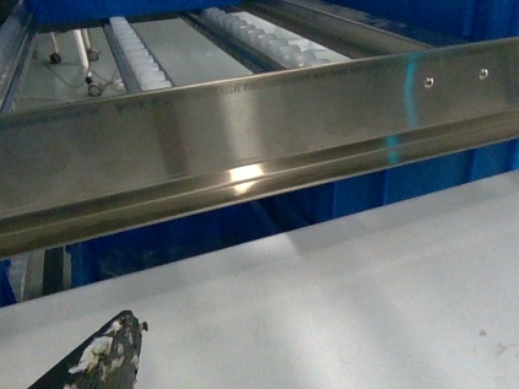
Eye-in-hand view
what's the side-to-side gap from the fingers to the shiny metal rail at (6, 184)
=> 0.193m left.
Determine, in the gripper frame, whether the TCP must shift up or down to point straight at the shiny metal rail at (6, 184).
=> Down.
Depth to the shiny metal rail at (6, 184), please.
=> 0.310m.
